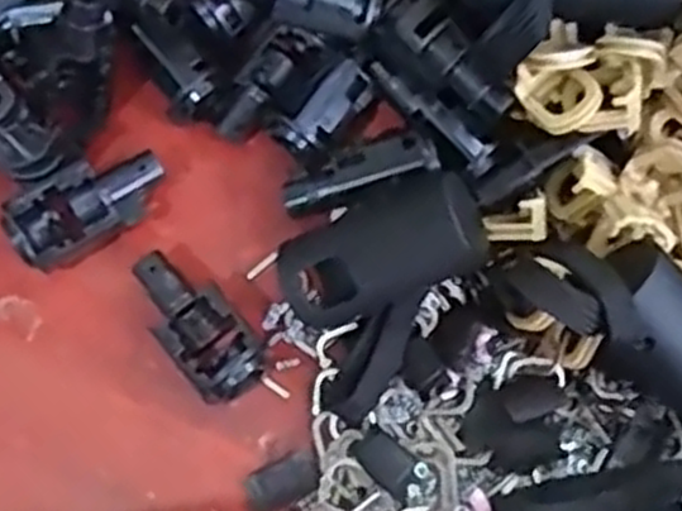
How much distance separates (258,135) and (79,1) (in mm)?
75

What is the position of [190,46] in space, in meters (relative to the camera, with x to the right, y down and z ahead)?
(-0.050, -0.070, 0.312)

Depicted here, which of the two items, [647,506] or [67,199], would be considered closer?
[647,506]

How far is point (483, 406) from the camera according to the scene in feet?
0.977

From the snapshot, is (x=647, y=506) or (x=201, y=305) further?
(x=201, y=305)

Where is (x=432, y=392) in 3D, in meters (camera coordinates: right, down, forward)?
(0.030, 0.045, 0.302)

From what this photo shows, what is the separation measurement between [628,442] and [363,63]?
0.499ft

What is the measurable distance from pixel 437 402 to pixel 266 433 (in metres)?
0.057

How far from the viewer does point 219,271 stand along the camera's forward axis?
32.3 centimetres

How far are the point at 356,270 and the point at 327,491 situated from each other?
2.89 inches

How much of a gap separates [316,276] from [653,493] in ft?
0.414

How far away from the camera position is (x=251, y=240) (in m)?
0.324

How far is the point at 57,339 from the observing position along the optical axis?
321 mm

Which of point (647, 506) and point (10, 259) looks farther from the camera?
point (10, 259)

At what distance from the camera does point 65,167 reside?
31.2 centimetres

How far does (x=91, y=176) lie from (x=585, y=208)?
0.164 meters

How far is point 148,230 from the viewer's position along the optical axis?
326 mm

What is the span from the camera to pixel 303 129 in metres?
0.310

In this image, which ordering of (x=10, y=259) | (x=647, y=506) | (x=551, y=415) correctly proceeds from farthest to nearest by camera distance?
(x=10, y=259), (x=551, y=415), (x=647, y=506)

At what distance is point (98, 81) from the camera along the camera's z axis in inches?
12.67

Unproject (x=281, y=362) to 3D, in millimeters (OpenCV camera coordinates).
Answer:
(-20, 36, 312)

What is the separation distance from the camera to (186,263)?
32.4 centimetres

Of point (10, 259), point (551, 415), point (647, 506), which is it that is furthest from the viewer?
point (10, 259)
